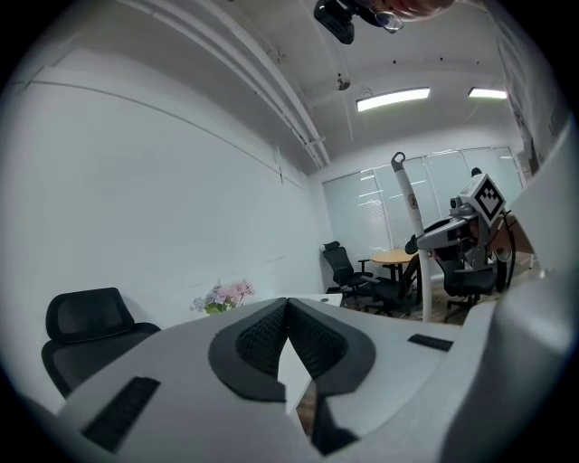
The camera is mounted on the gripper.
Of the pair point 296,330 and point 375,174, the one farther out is point 375,174.
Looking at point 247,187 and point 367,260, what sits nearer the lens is point 247,187.
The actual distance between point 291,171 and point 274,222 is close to 1.23 m.
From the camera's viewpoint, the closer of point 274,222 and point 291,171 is point 274,222.
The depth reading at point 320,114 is 2.24 m.
